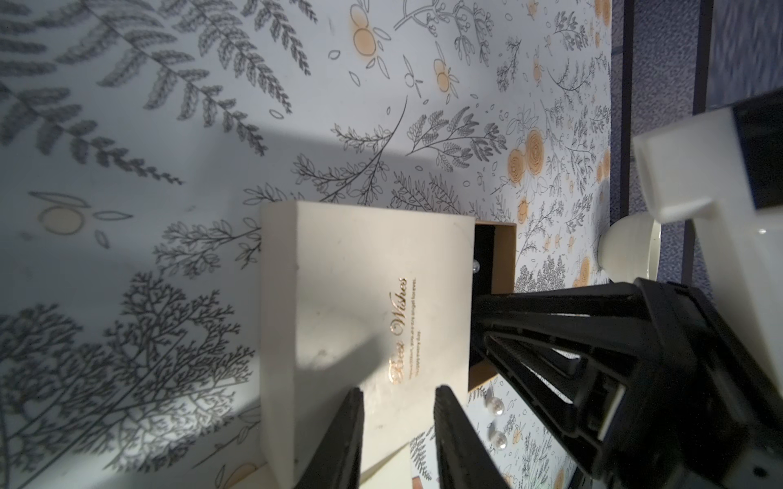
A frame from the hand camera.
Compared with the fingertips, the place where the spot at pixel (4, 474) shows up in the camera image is lower.
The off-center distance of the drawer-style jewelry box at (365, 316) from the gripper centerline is 0.4 inches left.
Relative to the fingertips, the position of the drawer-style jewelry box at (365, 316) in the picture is higher.
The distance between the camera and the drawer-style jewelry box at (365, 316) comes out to 3.8 inches.
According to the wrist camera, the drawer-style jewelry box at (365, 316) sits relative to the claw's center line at 0.9 inches up.
